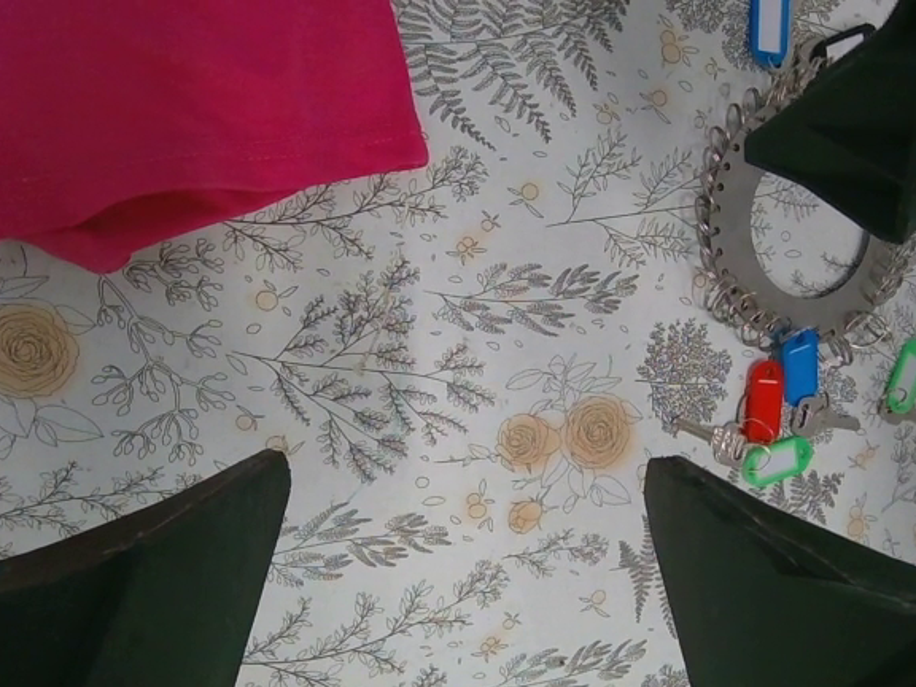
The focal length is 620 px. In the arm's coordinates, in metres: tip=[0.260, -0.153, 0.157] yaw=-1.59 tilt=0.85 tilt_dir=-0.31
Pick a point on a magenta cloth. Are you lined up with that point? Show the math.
Magenta cloth: pixel (131, 126)
Where the gripper would land, going straight down: (371, 406)
Offset right in the picture ~ -0.091 m
Offset up in the picture ~ 0.108 m
Picture right, in the arm's axes = (cos(yaw), sin(yaw)) = (cos(-1.59), sin(-1.59)) = (-0.019, -1.000)
Picture up, in the arm's axes = (-sin(yaw), cos(yaw)) = (1.000, -0.019)
Move = offset right * picture right + offset up * picture up = -0.091 * (-0.019, -1.000) + 0.108 * (1.000, -0.019) = (0.110, 0.089) m
New position = tip + move = (0.260, -0.153) + (0.110, 0.089) = (0.370, -0.064) m
Distance to move = sqrt(0.110**2 + 0.089**2) = 0.141 m
Lined up (within 0.02 m)? 0.141 >= 0.02, so no
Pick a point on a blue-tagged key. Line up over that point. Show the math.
Blue-tagged key: pixel (799, 357)
Where the gripper would land, going straight down: (371, 406)
Offset right in the picture ~ 0.241 m
Offset up in the picture ~ 0.024 m
Picture right, in the arm's axes = (cos(yaw), sin(yaw)) = (cos(-1.59), sin(-1.59)) = (-0.019, -1.000)
Picture up, in the arm's axes = (-sin(yaw), cos(yaw)) = (1.000, -0.019)
Move = offset right * picture right + offset up * picture up = 0.241 * (-0.019, -1.000) + 0.024 * (1.000, -0.019) = (0.019, -0.241) m
New position = tip + move = (0.260, -0.153) + (0.019, -0.241) = (0.279, -0.394) m
Distance to move = sqrt(0.019**2 + (-0.241)**2) = 0.242 m
Lined up already (within 0.02 m)? 0.242 >= 0.02, so no
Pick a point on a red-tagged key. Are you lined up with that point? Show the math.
Red-tagged key: pixel (764, 404)
Where the gripper would land, going straight down: (371, 406)
Offset right in the picture ~ 0.220 m
Offset up in the picture ~ -0.004 m
Picture right, in the arm's axes = (cos(yaw), sin(yaw)) = (cos(-1.59), sin(-1.59)) = (-0.019, -1.000)
Picture up, in the arm's axes = (-sin(yaw), cos(yaw)) = (1.000, -0.019)
Move = offset right * picture right + offset up * picture up = 0.220 * (-0.019, -1.000) + (-0.004) * (1.000, -0.019) = (-0.008, -0.220) m
New position = tip + move = (0.260, -0.153) + (-0.008, -0.220) = (0.252, -0.373) m
Distance to move = sqrt((-0.008)**2 + (-0.220)**2) = 0.220 m
Lined up (within 0.02 m)? 0.220 >= 0.02, so no
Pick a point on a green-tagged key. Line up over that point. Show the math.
Green-tagged key: pixel (770, 465)
Where the gripper would land, going straight down: (371, 406)
Offset right in the picture ~ 0.230 m
Offset up in the picture ~ -0.040 m
Picture right, in the arm's axes = (cos(yaw), sin(yaw)) = (cos(-1.59), sin(-1.59)) = (-0.019, -1.000)
Picture up, in the arm's axes = (-sin(yaw), cos(yaw)) = (1.000, -0.019)
Move = offset right * picture right + offset up * picture up = 0.230 * (-0.019, -1.000) + (-0.040) * (1.000, -0.019) = (-0.044, -0.229) m
New position = tip + move = (0.260, -0.153) + (-0.044, -0.229) = (0.216, -0.382) m
Distance to move = sqrt((-0.044)**2 + (-0.229)**2) = 0.233 m
Lined up already (within 0.02 m)? 0.233 >= 0.02, so no
